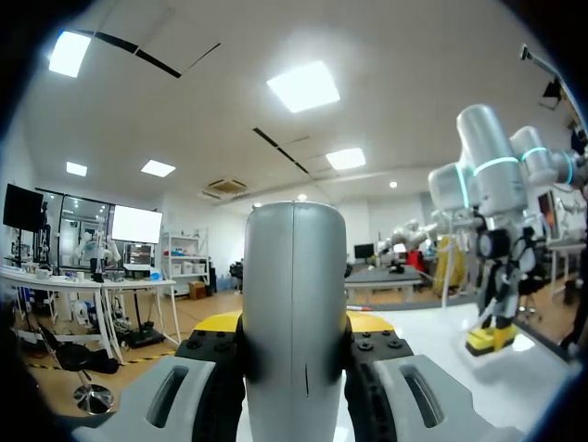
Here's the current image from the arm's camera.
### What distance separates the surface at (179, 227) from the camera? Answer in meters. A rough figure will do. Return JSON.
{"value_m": 4.35}

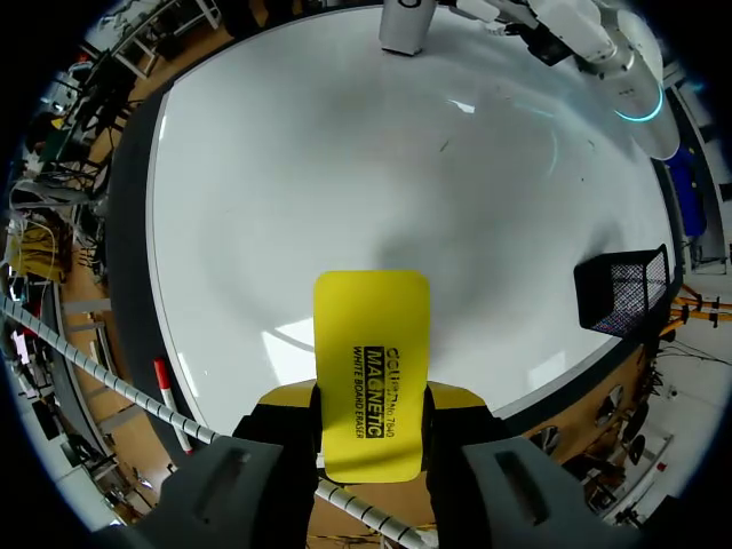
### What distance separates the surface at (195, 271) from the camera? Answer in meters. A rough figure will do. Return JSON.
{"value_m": 0.19}

